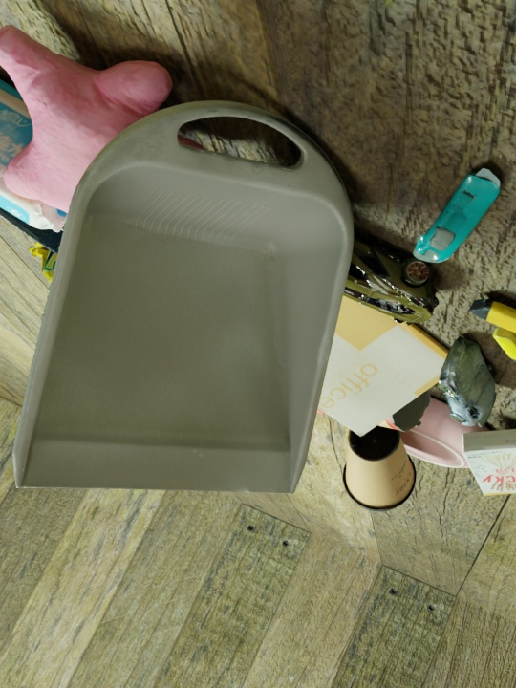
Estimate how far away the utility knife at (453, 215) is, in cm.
61.4
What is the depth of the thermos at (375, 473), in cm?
106.2
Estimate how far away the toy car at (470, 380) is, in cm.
84.1
